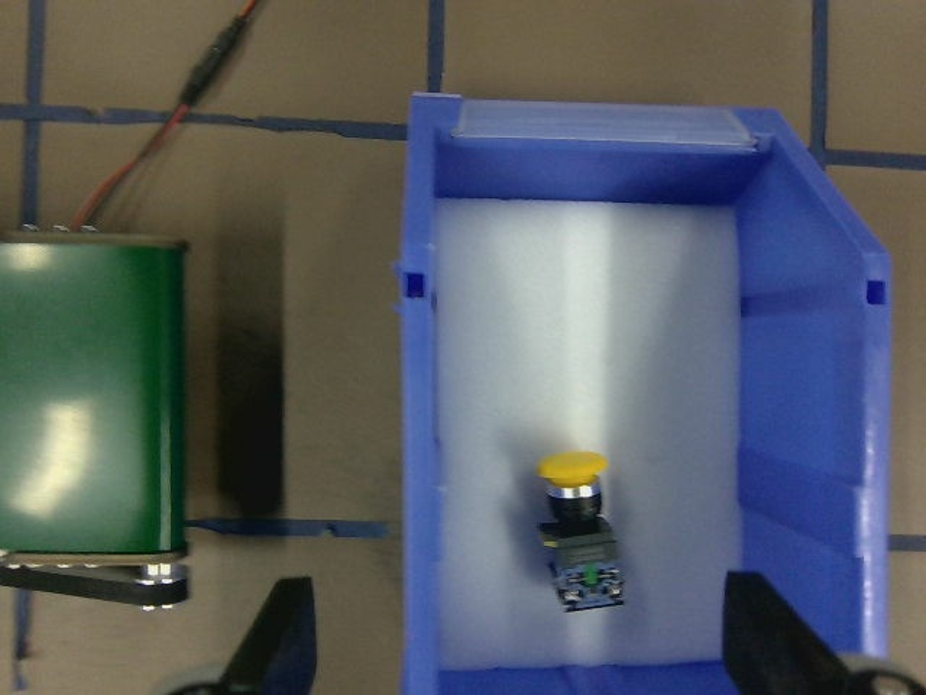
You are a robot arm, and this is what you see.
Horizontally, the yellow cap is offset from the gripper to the right.
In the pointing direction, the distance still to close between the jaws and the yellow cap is 224 millimetres.
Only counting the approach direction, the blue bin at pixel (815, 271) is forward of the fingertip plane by 194 millimetres.
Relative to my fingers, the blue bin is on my right.
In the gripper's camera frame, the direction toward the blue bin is up.
